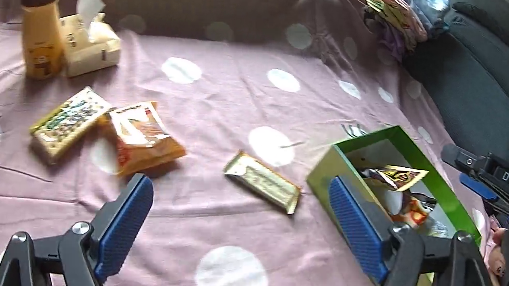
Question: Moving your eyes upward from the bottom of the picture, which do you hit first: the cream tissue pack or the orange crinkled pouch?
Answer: the orange crinkled pouch

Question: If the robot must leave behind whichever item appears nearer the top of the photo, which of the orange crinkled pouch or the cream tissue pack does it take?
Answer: the orange crinkled pouch

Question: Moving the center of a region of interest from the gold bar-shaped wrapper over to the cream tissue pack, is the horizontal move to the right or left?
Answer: left

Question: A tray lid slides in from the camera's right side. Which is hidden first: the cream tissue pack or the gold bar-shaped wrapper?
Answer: the gold bar-shaped wrapper

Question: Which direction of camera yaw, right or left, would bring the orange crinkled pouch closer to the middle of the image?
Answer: left

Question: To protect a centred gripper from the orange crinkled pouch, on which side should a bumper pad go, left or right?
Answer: left

